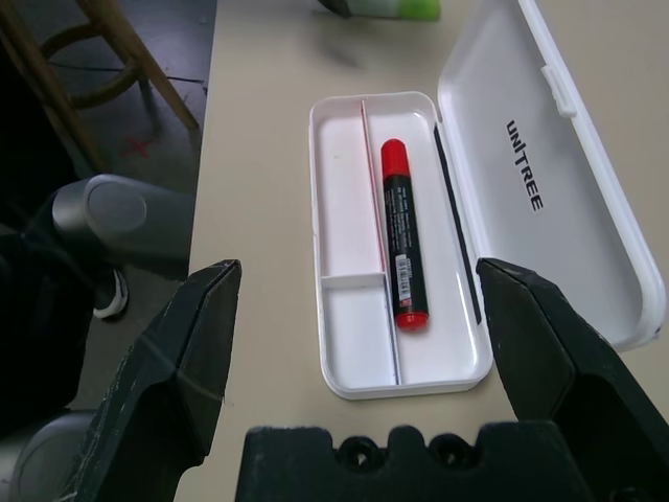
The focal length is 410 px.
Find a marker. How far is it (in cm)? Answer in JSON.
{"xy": [402, 246], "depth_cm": 23.1}
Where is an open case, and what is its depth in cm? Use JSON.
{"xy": [460, 225], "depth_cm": 24.5}
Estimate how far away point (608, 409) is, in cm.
7.3
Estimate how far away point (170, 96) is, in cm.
111.6
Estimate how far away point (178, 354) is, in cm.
7.8
